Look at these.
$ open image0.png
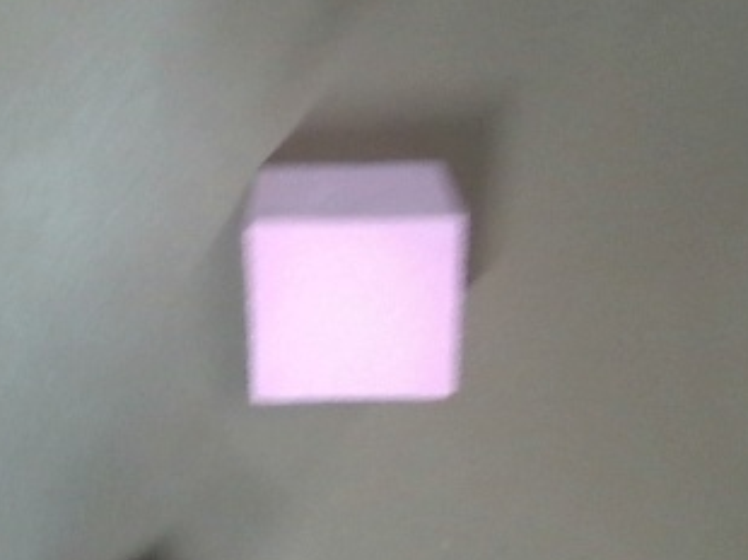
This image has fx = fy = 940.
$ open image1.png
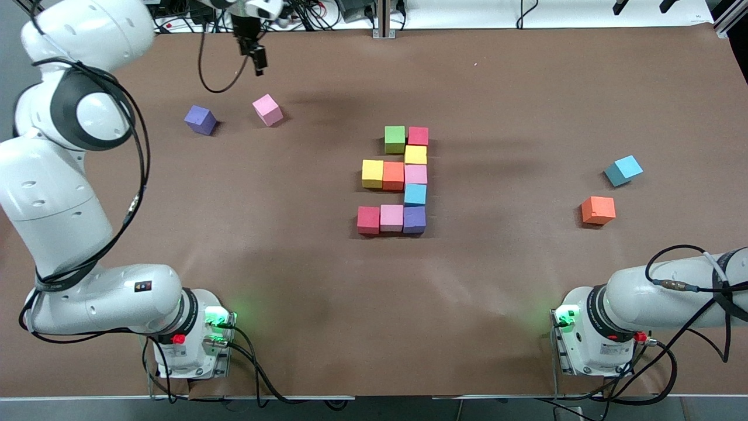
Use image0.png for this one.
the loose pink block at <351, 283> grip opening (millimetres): 66
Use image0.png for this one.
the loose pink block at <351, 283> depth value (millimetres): 281
